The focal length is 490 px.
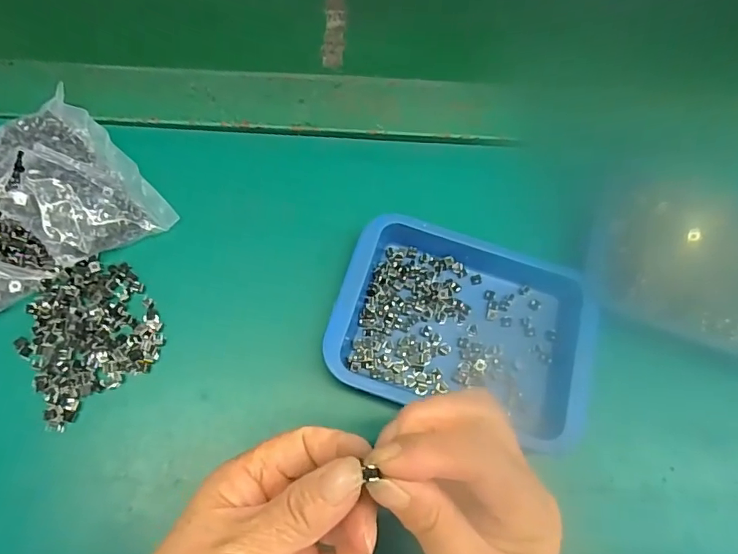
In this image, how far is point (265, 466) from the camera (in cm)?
21.1

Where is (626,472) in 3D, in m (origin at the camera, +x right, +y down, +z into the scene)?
(0.155, 0.118, 0.306)

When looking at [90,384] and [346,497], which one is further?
[90,384]

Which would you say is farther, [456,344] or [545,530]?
[456,344]

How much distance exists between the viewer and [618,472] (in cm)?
30.6

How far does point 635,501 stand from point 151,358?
0.30 metres

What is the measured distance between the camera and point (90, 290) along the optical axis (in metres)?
0.31

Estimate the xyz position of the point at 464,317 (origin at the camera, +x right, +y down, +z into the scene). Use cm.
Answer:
(6.2, 2.6, 32.6)

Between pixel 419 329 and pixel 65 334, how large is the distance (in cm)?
22.1

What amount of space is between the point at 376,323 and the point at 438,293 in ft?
0.16

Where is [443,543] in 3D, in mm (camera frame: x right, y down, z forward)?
(29, 104, 195)

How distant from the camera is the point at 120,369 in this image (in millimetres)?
290

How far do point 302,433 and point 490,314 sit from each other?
6.41 inches

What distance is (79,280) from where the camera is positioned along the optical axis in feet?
1.00

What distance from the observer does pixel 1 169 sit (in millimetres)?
305

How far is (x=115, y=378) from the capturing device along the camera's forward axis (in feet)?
0.95

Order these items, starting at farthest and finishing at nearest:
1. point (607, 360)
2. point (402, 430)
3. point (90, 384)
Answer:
point (607, 360), point (90, 384), point (402, 430)

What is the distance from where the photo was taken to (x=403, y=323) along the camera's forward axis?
1.048 feet

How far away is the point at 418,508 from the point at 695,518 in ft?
0.68

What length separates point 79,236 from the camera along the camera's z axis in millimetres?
305

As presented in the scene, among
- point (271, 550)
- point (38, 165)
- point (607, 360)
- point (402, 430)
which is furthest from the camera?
point (607, 360)

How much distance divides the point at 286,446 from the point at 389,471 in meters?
0.05

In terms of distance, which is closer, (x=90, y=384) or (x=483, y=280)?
(x=90, y=384)
